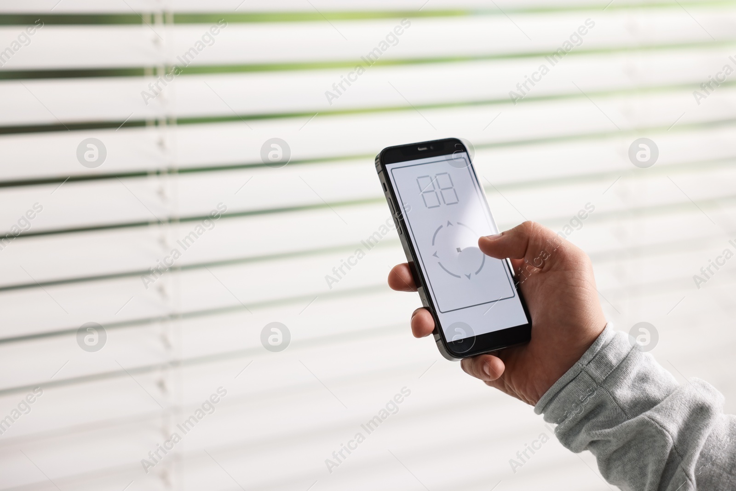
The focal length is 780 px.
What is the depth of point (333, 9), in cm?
58.6
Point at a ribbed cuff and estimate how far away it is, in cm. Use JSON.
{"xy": [583, 377], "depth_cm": 48.2}
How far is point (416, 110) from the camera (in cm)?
61.7
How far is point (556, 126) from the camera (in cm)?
66.1
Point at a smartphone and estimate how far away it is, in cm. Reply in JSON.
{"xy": [452, 249], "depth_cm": 52.5}
